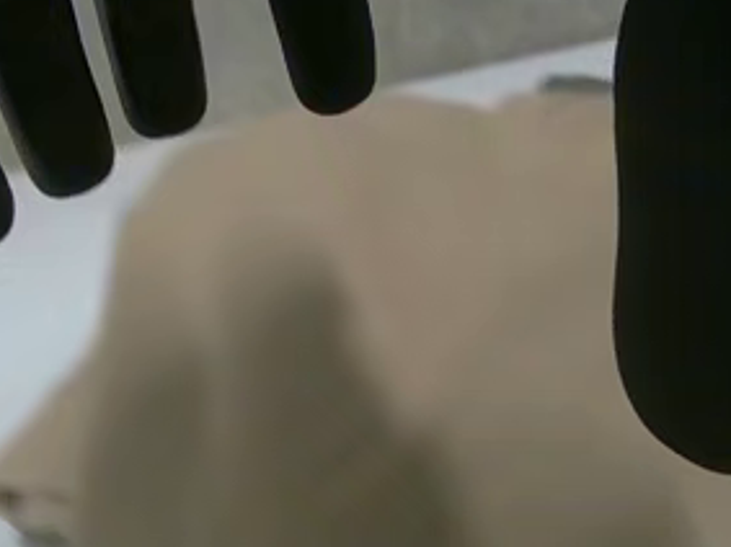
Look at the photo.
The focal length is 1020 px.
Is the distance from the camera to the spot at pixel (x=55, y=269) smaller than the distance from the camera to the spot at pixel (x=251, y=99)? Yes.
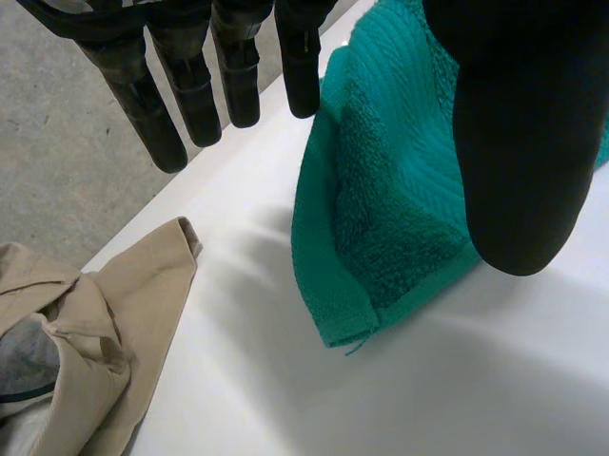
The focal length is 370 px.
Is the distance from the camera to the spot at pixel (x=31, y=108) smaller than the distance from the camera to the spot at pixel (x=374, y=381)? No.
